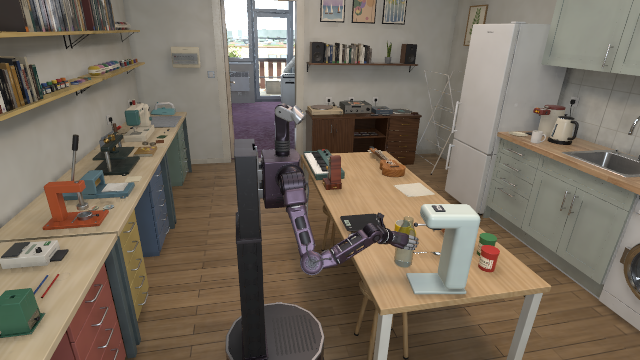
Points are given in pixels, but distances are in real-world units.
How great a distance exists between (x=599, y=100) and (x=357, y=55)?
2.68 metres

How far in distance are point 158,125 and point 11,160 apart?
6.064 feet

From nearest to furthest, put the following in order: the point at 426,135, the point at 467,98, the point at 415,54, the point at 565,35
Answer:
the point at 565,35 < the point at 467,98 < the point at 415,54 < the point at 426,135

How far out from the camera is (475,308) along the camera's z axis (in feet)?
8.25

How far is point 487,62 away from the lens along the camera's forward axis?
11.234 feet

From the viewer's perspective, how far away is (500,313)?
97.48 inches

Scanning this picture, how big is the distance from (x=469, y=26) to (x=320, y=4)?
1.95 meters

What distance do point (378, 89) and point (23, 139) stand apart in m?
4.12

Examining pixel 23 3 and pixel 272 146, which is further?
pixel 272 146

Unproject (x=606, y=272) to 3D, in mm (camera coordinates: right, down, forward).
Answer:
(1983, 640, 2518)

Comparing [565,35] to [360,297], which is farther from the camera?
[565,35]

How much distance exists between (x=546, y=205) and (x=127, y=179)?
3203 mm

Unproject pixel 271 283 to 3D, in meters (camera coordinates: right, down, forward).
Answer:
(-0.360, 0.769, 2.704)

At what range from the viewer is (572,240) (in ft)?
9.05

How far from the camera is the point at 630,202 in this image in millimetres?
2319

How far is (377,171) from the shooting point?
109.85 inches

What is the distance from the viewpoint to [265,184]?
149.6 cm

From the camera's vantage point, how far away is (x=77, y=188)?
1836 millimetres

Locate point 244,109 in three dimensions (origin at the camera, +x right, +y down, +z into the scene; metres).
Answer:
(-1.758, -1.641, 8.469)

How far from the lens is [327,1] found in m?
4.58

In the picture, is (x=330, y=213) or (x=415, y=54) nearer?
(x=330, y=213)

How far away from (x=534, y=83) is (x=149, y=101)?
14.141ft

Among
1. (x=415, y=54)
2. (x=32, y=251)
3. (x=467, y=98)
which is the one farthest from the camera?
(x=415, y=54)
